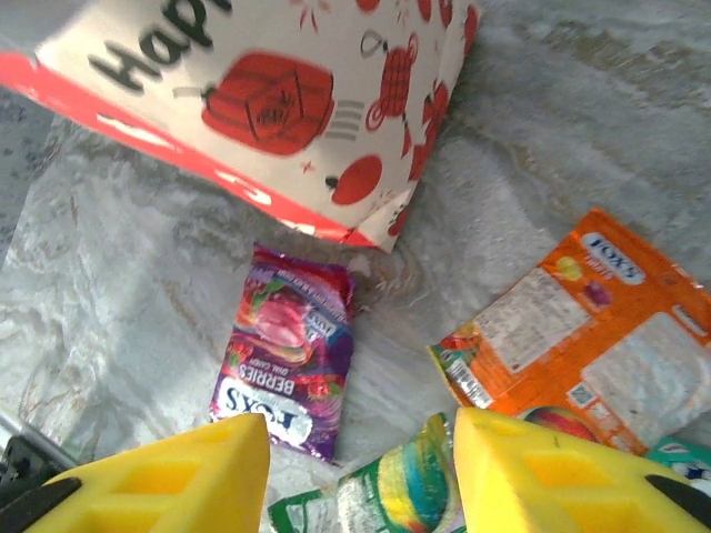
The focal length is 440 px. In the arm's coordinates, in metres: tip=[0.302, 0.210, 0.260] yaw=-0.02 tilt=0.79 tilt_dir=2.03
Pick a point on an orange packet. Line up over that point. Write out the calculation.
Orange packet: pixel (593, 349)
Going straight down, the gripper lands at: (496, 390)
Offset right in the image ≈ 0.060 m
Offset up in the image ≈ 0.024 m
Image right, in the arm's axes = (cos(yaw), sin(yaw)) = (cos(-0.02), sin(-0.02)) = (1.000, -0.020)
Image up, in the arm's axes = (-sin(yaw), cos(yaw)) = (0.020, 1.000)
Move = offset right × image right + offset up × image up = 0.060 × (1.000, -0.020) + 0.024 × (0.020, 1.000) = (0.060, 0.023) m
Goal = tip + move = (0.302, 0.210) + (0.060, 0.023) = (0.362, 0.233) m
Length of the move = √(0.060² + 0.023²) = 0.064 m
Lined up before the move (within 0.02 m)? 0.064 ≥ 0.02, so no
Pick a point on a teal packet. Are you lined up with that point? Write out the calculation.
Teal packet: pixel (403, 493)
Going straight down, the gripper lands at: (496, 390)
Offset right in the image ≈ -0.066 m
Offset up in the image ≈ -0.067 m
Image right, in the arm's axes = (cos(yaw), sin(yaw)) = (cos(-0.02), sin(-0.02)) = (1.000, -0.020)
Image up, in the arm's axes = (-sin(yaw), cos(yaw)) = (0.020, 1.000)
Move = offset right × image right + offset up × image up = -0.066 × (1.000, -0.020) + (-0.067) × (0.020, 1.000) = (-0.067, -0.066) m
Goal = tip + move = (0.302, 0.210) + (-0.067, -0.066) = (0.235, 0.144) m
Length of the move = √((-0.067)² + (-0.066)²) = 0.094 m
Lined up (within 0.02 m)? 0.094 ≥ 0.02, so no
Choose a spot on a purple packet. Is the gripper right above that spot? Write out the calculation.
Purple packet: pixel (290, 349)
Going straight down, the gripper lands at: (496, 390)
Offset right in the image ≈ -0.157 m
Offset up in the image ≈ 0.032 m
Image right, in the arm's axes = (cos(yaw), sin(yaw)) = (cos(-0.02), sin(-0.02)) = (1.000, -0.020)
Image up, in the arm's axes = (-sin(yaw), cos(yaw)) = (0.020, 1.000)
Move = offset right × image right + offset up × image up = -0.157 × (1.000, -0.020) + 0.032 × (0.020, 1.000) = (-0.156, 0.035) m
Goal = tip + move = (0.302, 0.210) + (-0.156, 0.035) = (0.146, 0.245) m
Length of the move = √((-0.156)² + 0.035²) = 0.160 m
Lined up (within 0.02 m)? 0.160 ≥ 0.02, so no
